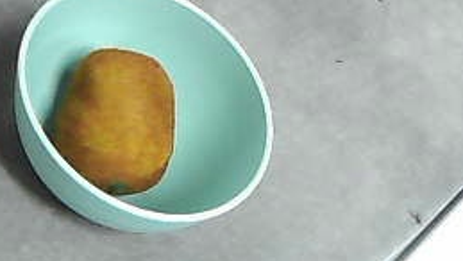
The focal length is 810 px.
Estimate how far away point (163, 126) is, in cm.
36.1
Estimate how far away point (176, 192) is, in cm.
38.5
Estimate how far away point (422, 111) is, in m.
0.510
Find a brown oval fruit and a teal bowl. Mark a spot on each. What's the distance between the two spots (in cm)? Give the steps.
Brown oval fruit: pixel (113, 131), depth ≈ 34.7 cm
Teal bowl: pixel (224, 127), depth ≈ 39.0 cm
Gap across the image ≈ 5.1 cm
Depth gap = 39.0 - 34.7 = 4.3 cm
Total distance = sqrt(gap across the image^2 + depth gap^2) = sqrt(5.1^2 + 4.3^2) = 6.7 cm
